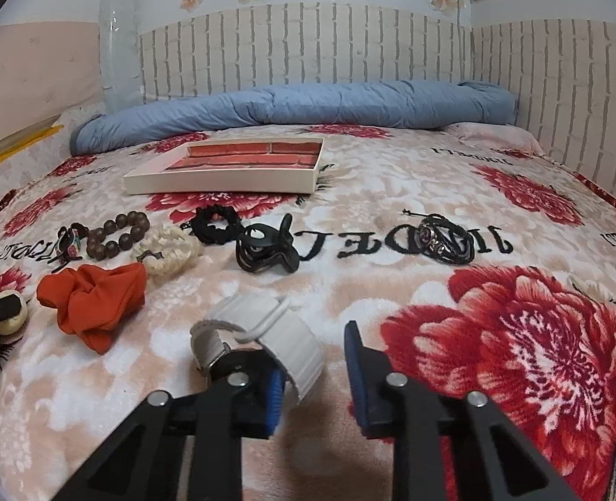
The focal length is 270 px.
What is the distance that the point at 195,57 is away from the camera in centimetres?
104.7

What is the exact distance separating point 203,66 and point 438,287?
4.867 ft

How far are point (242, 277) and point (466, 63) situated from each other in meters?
1.640

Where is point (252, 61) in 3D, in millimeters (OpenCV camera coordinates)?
(-284, -955, 1094)

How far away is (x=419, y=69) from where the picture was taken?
110.1 centimetres

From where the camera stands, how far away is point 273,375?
0.084m

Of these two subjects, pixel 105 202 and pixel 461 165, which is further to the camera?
pixel 461 165

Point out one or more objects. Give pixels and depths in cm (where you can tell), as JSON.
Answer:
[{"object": "watch", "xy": [262, 339], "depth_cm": 8.7}, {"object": "compartment tray", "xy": [228, 170], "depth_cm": 35.1}, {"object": "dark bracelet", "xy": [447, 240]}]

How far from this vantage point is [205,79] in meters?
1.128

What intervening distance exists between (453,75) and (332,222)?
4.750ft

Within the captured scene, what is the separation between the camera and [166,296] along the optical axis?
0.184 m

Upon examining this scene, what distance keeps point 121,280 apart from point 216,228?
0.437ft

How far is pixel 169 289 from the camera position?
19.1 centimetres

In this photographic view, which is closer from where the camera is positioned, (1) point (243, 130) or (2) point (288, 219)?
(2) point (288, 219)

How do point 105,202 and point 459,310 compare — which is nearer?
point 459,310

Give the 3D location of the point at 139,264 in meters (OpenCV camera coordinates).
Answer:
(-0.113, 0.008, 0.155)

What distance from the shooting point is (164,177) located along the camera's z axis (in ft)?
1.191

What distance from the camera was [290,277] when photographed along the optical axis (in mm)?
211
